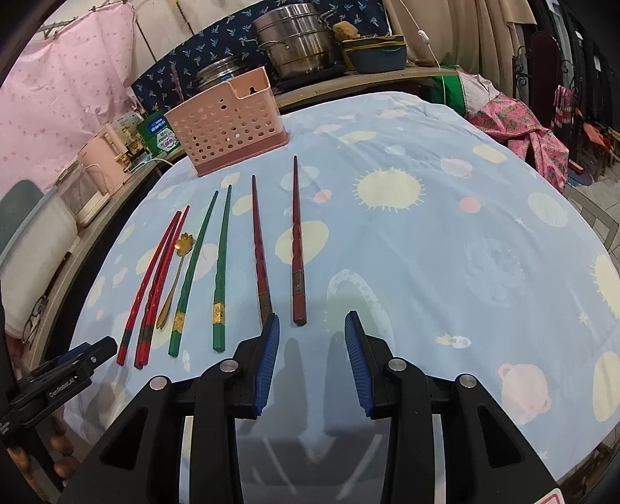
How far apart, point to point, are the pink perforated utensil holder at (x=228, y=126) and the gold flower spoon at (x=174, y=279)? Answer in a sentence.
I'd say 26.8 centimetres.

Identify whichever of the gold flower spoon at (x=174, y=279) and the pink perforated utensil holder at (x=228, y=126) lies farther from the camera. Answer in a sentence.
The pink perforated utensil holder is further.

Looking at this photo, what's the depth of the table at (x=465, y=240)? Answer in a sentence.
Its depth is about 14.8 centimetres.

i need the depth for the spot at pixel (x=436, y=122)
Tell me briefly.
Approximately 28.2 centimetres.

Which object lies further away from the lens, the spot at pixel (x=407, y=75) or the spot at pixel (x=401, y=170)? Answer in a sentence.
The spot at pixel (x=407, y=75) sits farther back.

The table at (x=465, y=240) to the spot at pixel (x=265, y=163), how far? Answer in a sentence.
My estimate is 28.1 centimetres.

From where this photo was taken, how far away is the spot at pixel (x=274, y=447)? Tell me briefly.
Estimated at 10.0 centimetres.

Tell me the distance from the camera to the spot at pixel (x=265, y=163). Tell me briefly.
Roughly 32.4 centimetres from the viewpoint.

